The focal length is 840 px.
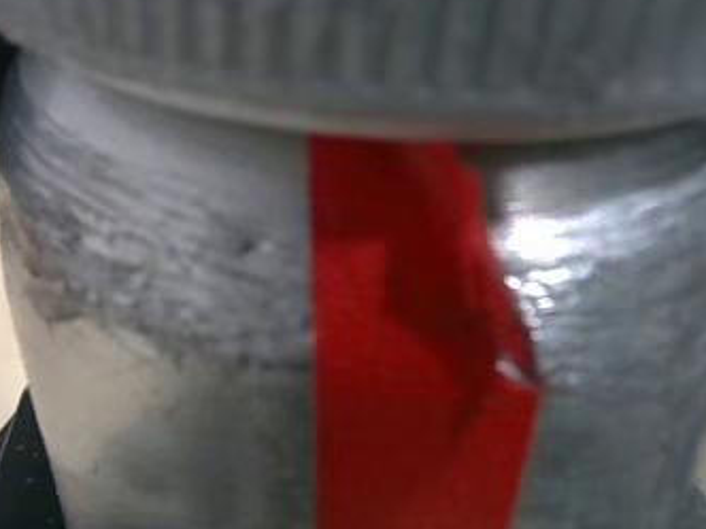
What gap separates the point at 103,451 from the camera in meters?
0.052

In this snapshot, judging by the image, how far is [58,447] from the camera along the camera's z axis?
0.055 meters

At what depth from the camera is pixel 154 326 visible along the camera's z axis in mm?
51

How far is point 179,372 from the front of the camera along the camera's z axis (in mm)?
51

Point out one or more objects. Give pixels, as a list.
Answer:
- jar (377,502)
